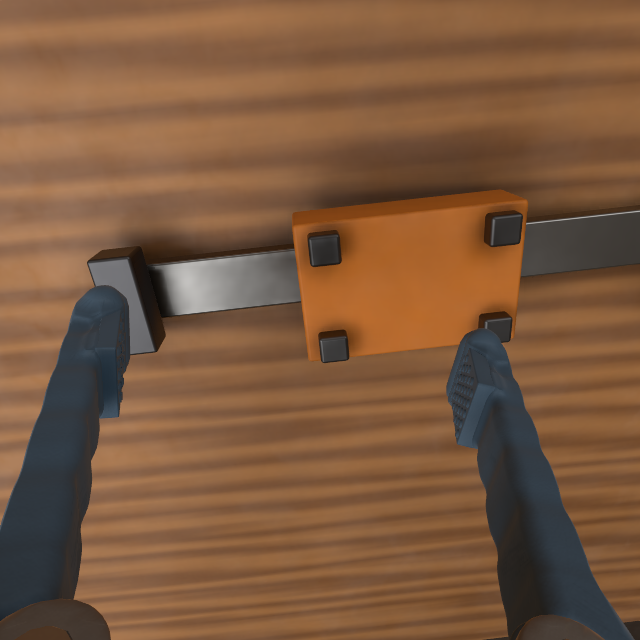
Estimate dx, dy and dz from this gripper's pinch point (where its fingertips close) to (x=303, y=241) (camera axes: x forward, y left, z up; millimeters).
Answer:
(50, 0, 49)

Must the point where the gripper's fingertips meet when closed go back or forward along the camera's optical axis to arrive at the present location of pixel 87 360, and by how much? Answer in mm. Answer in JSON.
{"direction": "back", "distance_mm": 50}

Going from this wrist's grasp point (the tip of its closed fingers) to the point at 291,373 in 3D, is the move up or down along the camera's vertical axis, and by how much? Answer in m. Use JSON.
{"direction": "down", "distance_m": 0.029}

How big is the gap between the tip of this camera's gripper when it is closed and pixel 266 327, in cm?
12.6

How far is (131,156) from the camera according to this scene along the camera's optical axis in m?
0.249

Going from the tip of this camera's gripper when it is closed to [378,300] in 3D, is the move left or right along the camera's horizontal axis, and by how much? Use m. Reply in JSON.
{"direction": "right", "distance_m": 0.040}

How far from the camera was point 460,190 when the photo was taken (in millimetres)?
268

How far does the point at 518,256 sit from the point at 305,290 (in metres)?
0.114

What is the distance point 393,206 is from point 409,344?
7.7cm

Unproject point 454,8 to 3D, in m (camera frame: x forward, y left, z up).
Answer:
(0.228, -0.068, 0.159)

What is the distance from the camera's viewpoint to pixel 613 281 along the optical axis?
0.300m

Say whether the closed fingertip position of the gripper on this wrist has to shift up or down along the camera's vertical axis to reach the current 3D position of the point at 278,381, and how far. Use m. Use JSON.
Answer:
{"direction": "down", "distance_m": 0.035}

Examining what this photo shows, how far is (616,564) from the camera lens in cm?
43.0

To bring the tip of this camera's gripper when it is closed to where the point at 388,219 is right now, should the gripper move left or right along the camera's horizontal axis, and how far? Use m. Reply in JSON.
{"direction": "right", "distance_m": 0.043}

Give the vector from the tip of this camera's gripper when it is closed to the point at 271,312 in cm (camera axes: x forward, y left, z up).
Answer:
(11.8, 2.3, 1.4)

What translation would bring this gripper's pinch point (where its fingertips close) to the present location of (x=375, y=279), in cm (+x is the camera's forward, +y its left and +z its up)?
(6.1, -3.8, 3.1)

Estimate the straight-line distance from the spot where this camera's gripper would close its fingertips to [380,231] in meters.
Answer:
0.083

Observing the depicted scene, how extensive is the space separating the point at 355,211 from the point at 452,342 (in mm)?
93

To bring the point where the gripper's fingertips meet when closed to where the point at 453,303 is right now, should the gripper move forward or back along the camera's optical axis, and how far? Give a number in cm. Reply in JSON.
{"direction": "forward", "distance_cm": 7.0}

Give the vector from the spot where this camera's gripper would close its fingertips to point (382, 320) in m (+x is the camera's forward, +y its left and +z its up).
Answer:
(0.072, -0.043, 0.009)
